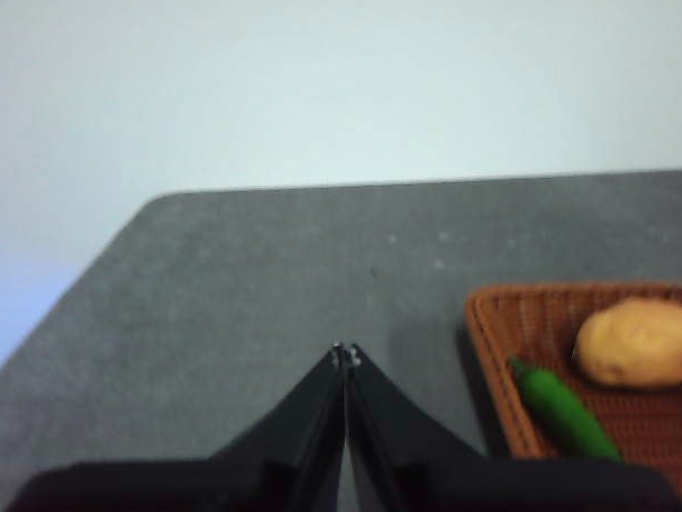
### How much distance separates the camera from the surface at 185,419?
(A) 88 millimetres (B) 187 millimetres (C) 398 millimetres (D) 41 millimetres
C

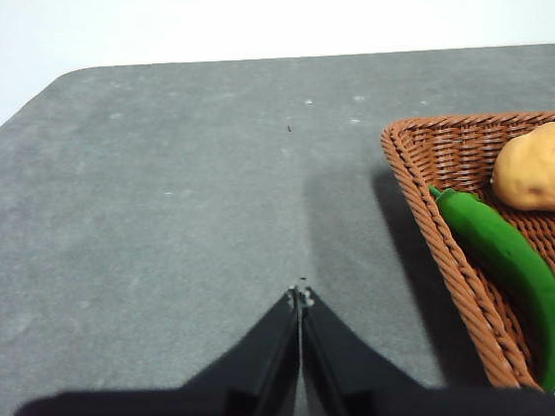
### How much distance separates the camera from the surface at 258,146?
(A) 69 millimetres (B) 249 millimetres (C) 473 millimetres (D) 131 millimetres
C

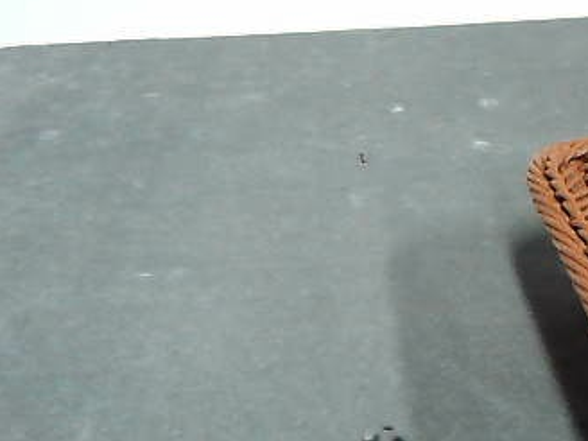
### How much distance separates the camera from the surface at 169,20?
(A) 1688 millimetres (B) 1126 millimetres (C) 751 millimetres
C

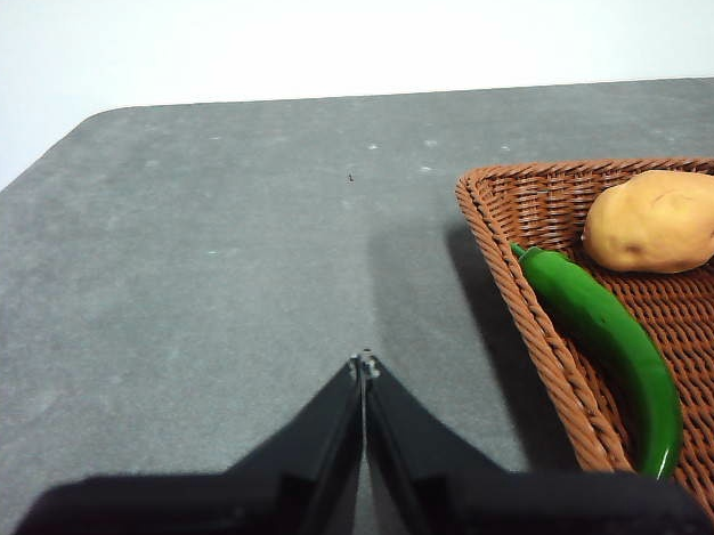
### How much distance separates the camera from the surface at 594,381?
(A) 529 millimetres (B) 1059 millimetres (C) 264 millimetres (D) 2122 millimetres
C

